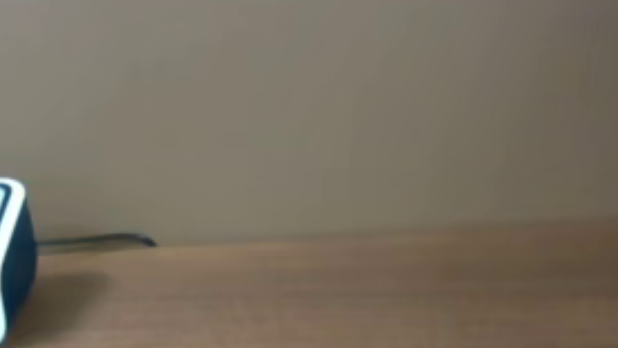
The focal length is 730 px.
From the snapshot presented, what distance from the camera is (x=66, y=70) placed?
0.58 meters

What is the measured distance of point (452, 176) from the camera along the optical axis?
617mm

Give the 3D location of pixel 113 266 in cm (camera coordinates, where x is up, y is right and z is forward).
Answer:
(-7.8, -16.5, 60.0)

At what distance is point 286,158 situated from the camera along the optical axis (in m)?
0.61

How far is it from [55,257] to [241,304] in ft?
0.66

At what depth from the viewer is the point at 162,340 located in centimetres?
48.5

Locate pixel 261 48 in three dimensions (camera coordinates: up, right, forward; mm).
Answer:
(95, -38, 575)

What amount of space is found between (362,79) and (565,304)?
224 mm

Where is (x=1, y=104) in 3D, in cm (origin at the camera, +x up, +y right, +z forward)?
(5.7, -25.3, 58.7)

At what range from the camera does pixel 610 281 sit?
1.744ft

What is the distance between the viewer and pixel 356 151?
0.61 m

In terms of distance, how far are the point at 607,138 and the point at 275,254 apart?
0.28m

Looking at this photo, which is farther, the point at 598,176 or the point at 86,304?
the point at 598,176

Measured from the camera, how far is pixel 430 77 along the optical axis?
0.59 metres

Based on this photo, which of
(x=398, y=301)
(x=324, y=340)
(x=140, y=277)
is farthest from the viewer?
(x=140, y=277)

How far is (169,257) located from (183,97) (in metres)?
0.13

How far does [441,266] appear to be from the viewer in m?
0.57

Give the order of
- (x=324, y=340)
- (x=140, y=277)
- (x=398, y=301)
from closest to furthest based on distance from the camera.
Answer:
(x=324, y=340)
(x=398, y=301)
(x=140, y=277)

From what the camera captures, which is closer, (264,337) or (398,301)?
(264,337)

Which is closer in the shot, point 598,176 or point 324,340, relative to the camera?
point 324,340

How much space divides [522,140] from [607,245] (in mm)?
106

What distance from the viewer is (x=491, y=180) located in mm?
618

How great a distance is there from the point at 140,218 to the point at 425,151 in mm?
247
